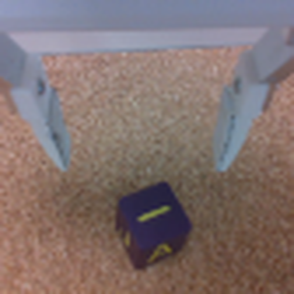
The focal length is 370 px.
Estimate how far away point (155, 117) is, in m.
0.307
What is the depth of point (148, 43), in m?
0.308
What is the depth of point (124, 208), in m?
0.216
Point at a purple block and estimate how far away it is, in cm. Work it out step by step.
Location: (152, 222)
Opposite edges: (124, 236), (181, 210)
Apparent size = sqrt((181 - 124)^2 + (236 - 210)^2) = 63 px
Physical size ≈ 3.7 cm
Depth = focal length * physical size / apparent size = 370 * 3.7 / 63 = 21.7 cm
